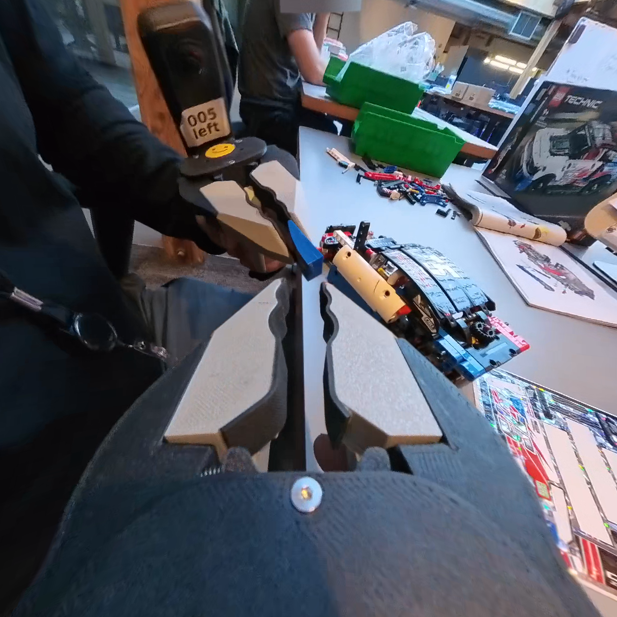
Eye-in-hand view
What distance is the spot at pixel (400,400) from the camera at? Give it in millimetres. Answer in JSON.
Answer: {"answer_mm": 73}
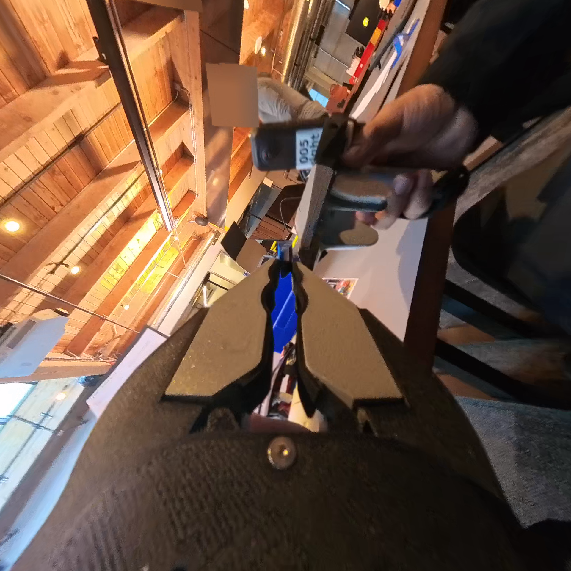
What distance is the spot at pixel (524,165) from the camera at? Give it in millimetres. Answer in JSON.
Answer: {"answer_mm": 1027}
